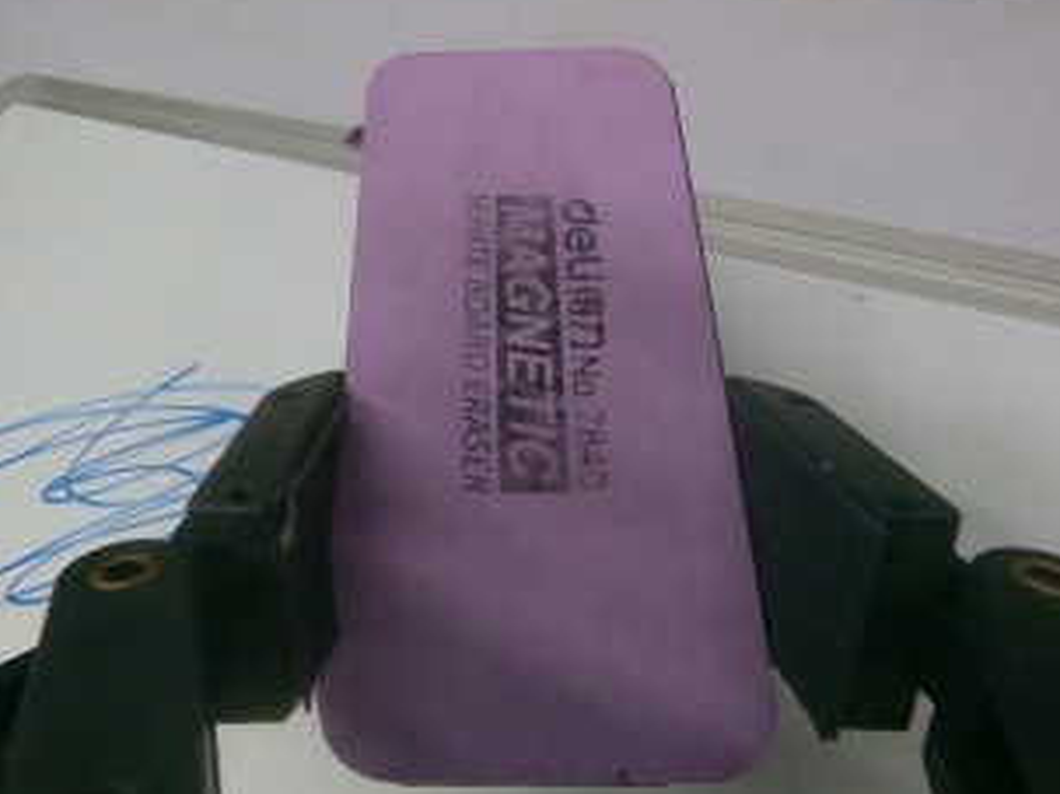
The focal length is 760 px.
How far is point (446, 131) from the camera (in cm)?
11.2
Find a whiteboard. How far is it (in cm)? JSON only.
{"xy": [1, 383], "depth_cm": 24.6}
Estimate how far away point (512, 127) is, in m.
0.11
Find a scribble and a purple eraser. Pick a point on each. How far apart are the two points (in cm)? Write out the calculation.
Scribble: at (134, 442), depth ≈ 21.6 cm
Purple eraser: at (547, 662), depth ≈ 8.1 cm
Gap in the image plane ≈ 10.2 cm
Depth gap = 21.6 - 8.1 = 13.5 cm
Distance = √(gap in the image plane² + depth gap²) = √(10.2² + 13.5²) = 16.9 cm
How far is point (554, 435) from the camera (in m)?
0.09
